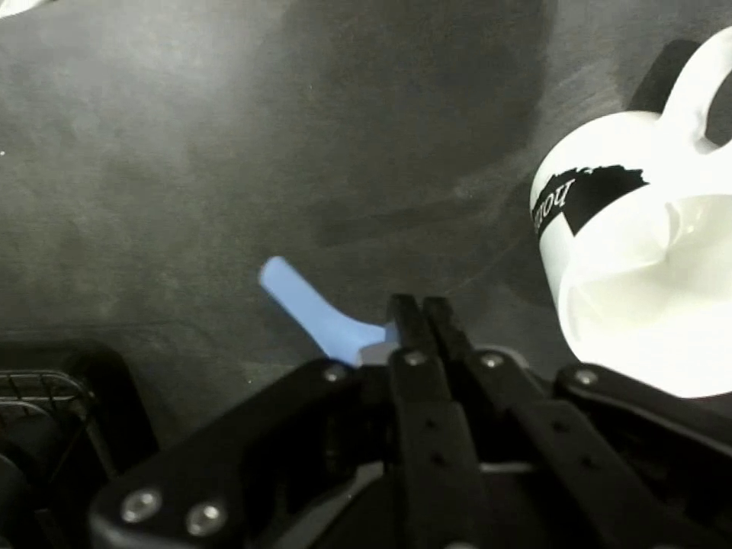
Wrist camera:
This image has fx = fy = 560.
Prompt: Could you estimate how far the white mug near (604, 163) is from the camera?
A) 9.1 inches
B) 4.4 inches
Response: A

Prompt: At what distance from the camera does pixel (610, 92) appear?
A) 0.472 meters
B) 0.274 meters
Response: B

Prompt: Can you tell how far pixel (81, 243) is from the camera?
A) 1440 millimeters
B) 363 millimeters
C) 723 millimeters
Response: B

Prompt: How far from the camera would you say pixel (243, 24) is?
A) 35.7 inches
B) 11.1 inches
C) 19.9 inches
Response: B

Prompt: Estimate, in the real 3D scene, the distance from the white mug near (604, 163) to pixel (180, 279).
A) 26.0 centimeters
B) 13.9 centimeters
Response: A

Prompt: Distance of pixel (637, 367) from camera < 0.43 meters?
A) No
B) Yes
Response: B

